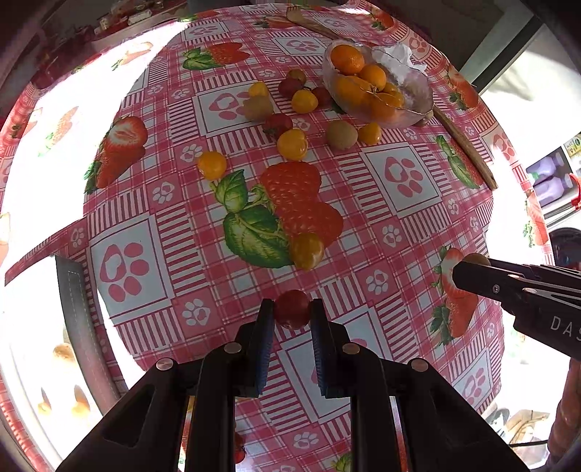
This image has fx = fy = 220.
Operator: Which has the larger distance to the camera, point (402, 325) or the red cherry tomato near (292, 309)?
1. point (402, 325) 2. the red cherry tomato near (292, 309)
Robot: 1. point (402, 325)
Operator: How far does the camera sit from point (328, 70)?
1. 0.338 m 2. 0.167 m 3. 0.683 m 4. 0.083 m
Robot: 2. 0.167 m
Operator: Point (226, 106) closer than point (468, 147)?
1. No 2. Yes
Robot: 2. Yes
